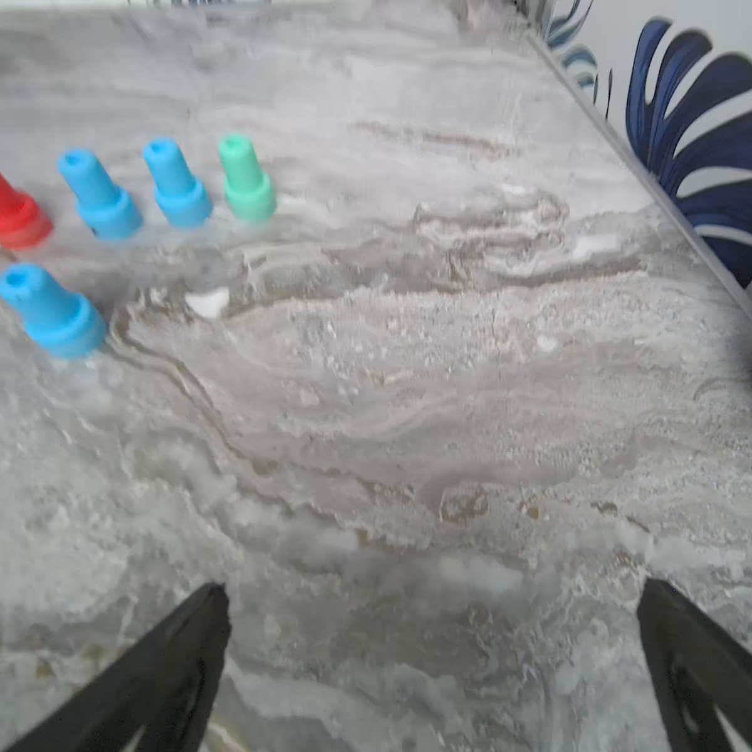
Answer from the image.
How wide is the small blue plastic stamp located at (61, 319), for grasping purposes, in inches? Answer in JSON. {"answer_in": 1.0}
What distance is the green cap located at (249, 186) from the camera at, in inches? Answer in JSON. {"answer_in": 9.2}
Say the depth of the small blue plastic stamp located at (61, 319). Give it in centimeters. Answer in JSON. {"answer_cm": 18.4}
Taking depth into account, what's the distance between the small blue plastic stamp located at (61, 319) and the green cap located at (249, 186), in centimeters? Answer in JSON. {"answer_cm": 10.8}
